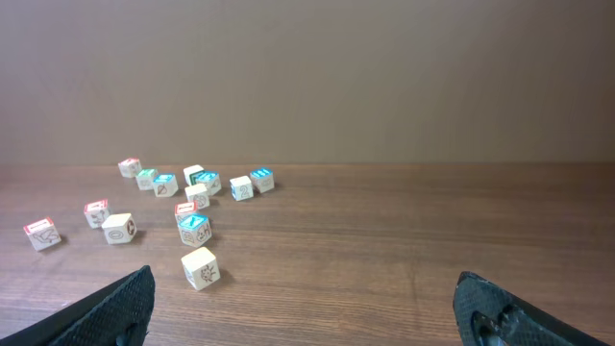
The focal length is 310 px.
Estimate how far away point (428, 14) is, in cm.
51.1
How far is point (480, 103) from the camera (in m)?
0.563
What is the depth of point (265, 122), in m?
0.625
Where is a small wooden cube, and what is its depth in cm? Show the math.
Pixel: (118, 225)
Opposite edges: (115, 215), (124, 242)
Size in the image = sqrt((124 - 115)^2 + (242 - 215)^2) = 28 px
Physical size ≈ 4.1 cm
Distance = focal length * physical size / size in the image = 310 * 4.1 / 28 = 45.4 cm
